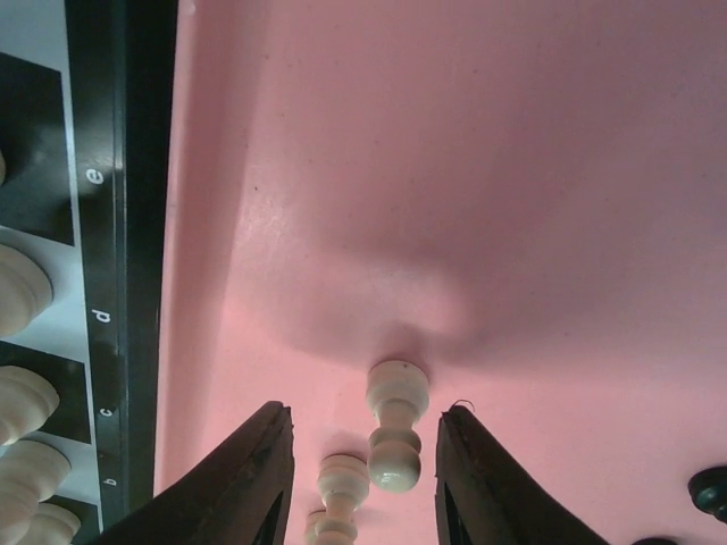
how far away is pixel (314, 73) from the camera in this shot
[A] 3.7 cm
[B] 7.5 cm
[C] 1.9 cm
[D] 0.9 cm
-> B
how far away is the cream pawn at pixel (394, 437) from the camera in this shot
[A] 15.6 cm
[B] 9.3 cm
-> B
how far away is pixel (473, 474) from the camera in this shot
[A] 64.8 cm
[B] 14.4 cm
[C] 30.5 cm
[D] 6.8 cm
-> D
